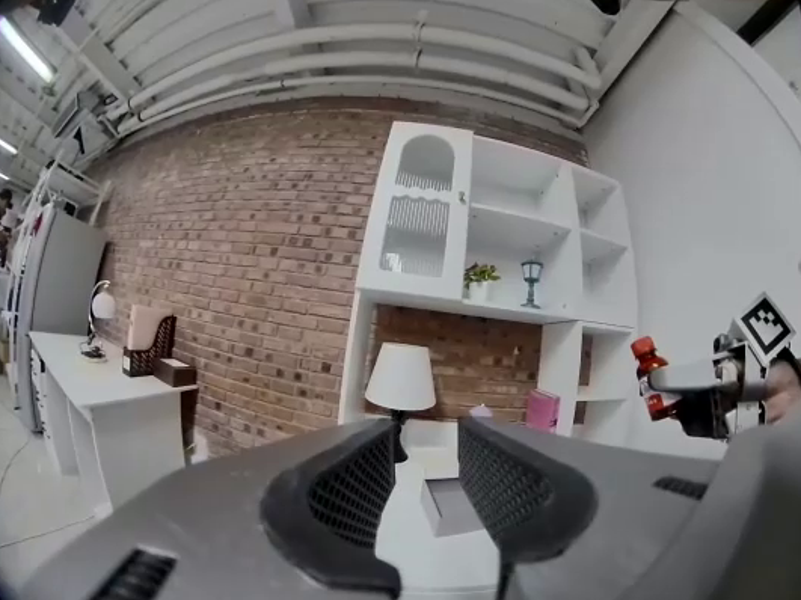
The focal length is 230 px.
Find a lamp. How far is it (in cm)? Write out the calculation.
Location: (402, 380)
Opposite edges: (367, 390), (425, 409)
Apparent size = √((425 - 367)² + (409 - 390)²) = 61 px
Real size ≈ 17.0 cm
Distance from the camera = focal length × real size / apparent size = 230 × 17.0 / 61 = 64.1 cm
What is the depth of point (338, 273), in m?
0.94
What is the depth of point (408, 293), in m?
0.62
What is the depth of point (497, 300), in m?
0.89
